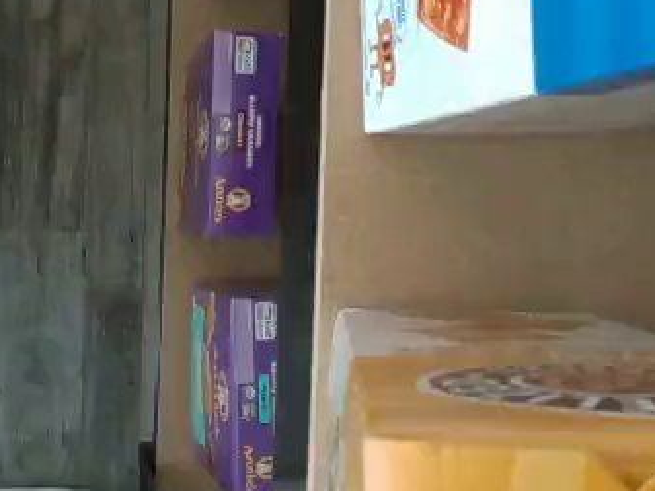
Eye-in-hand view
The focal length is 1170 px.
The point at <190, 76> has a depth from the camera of 90.7 centimetres.
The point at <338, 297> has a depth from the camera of 33.9 centimetres.
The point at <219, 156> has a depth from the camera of 77.8 centimetres.
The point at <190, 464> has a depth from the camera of 98.4 centimetres.
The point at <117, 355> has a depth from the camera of 103.9 centimetres.
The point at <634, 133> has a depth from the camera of 35.4 centimetres.
